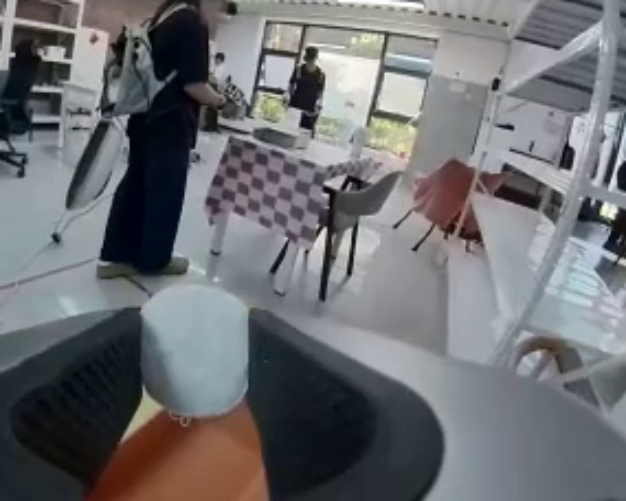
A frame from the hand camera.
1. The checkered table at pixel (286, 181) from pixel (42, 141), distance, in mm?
Around 3322 mm, point to point.
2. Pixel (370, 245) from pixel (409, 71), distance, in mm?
Around 3447 mm, point to point.
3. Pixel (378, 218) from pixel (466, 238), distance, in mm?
Around 901 mm, point to point.
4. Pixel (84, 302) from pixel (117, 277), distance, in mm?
Around 256 mm, point to point.
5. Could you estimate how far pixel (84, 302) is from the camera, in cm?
I'd estimate 132.7 cm.
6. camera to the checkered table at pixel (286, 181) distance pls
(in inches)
About 67.2 in.
